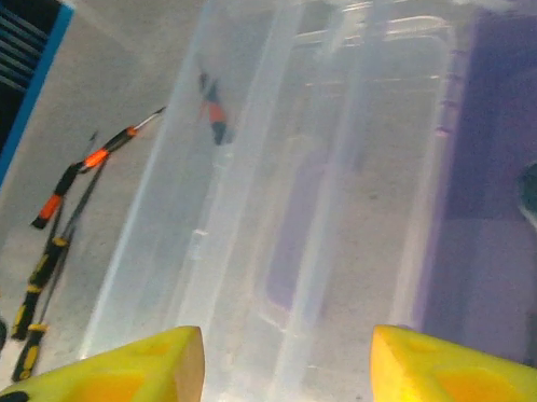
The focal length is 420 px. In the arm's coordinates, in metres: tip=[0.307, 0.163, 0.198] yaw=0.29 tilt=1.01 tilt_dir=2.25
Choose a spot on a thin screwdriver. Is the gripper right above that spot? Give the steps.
Thin screwdriver: pixel (128, 133)
Where the gripper would land: (456, 372)
Error right in the image ≈ -0.311 m
Error up in the image ≈ 0.261 m
Image right, in the arm's axes = (cos(yaw), sin(yaw)) = (cos(0.29), sin(0.29)) = (0.958, 0.286)
Image up, in the arm's axes = (-sin(yaw), cos(yaw)) = (-0.286, 0.958)
Move = error right · image right + error up · image up = -0.311 · (0.958, 0.286) + 0.261 · (-0.286, 0.958) = (-0.373, 0.161) m
Target = tip + move = (0.307, 0.163) + (-0.373, 0.161) = (-0.066, 0.324) m
Length of the move = √((-0.373)² + 0.161²) = 0.406 m
Lined up (within 0.02 m)? 0.406 ≥ 0.02, so no
